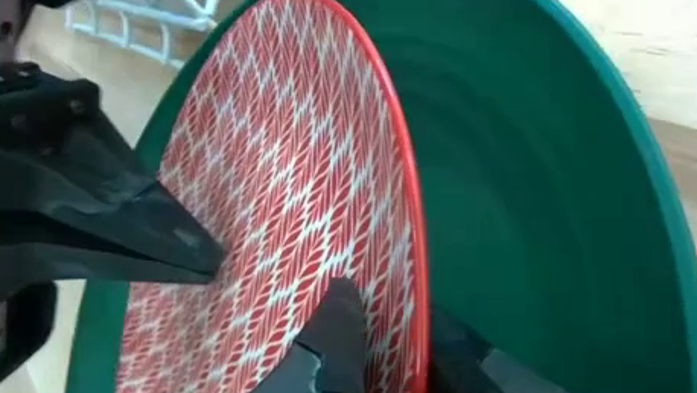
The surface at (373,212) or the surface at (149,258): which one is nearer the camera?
the surface at (373,212)
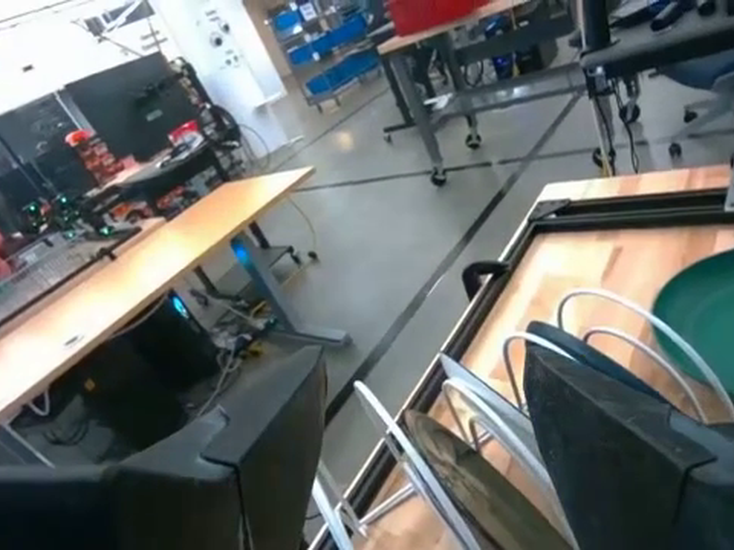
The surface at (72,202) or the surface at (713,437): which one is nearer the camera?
the surface at (713,437)
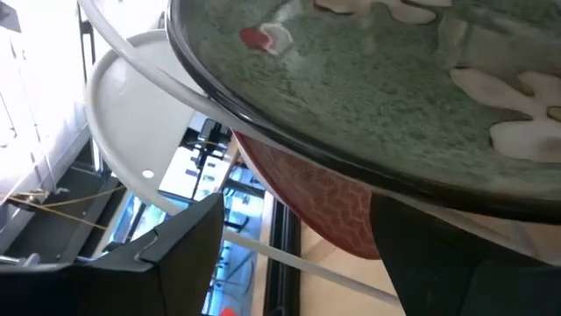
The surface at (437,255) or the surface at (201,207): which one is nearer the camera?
the surface at (437,255)
